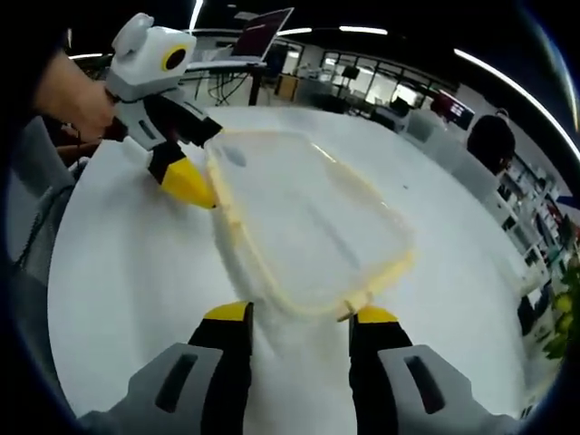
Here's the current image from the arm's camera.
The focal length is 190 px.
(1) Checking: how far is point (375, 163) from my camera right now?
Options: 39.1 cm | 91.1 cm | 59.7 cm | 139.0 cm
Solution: 39.1 cm
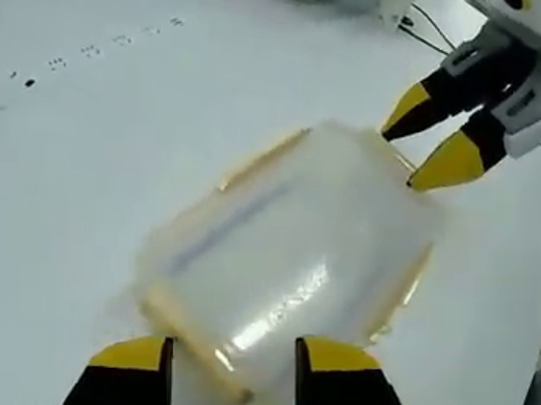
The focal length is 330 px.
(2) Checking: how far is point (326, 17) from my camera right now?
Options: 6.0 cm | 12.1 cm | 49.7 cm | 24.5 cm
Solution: 49.7 cm
